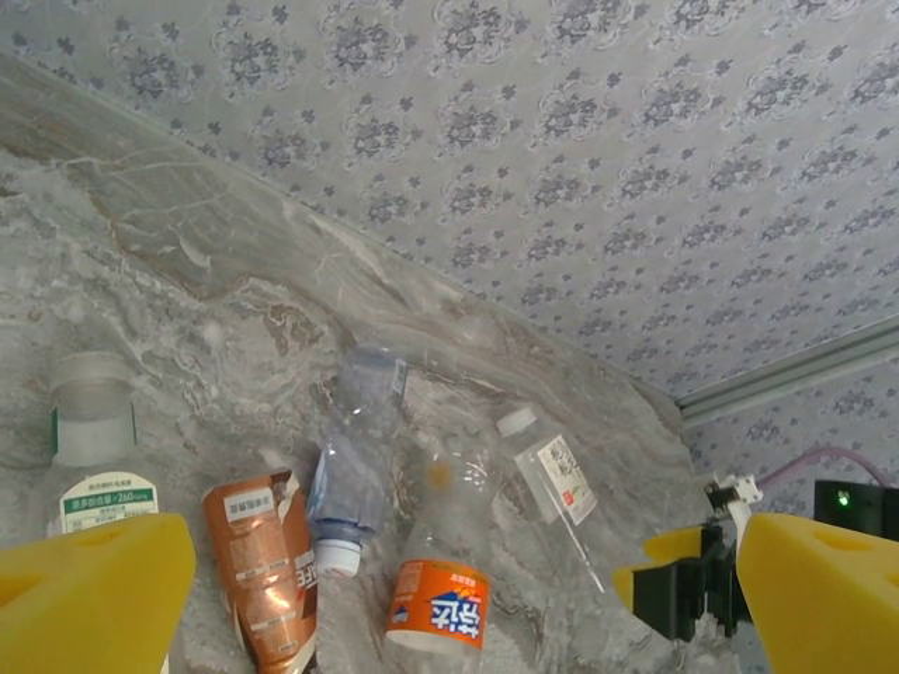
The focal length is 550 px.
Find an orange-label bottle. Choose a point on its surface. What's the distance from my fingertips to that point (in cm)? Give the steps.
Where the fingertips would meet: pixel (464, 545), depth ≈ 9.3 cm
Orange-label bottle: pixel (441, 597), depth ≈ 38.4 cm
Forward = object depth − fingertip depth = 38.4 − 9.3 = 29.1 cm
Right of the fingertips ≈ -1.2 cm
Down from the fingertips ≈ 14.7 cm
Total distance = √(forward² + right² + down²) = √(29.1² + (-1.2)² + 14.7²) = 32.6 cm
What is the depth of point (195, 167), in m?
0.475
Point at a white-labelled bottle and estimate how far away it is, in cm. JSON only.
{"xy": [99, 480], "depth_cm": 27.9}
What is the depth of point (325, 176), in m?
0.534
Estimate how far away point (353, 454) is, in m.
0.411
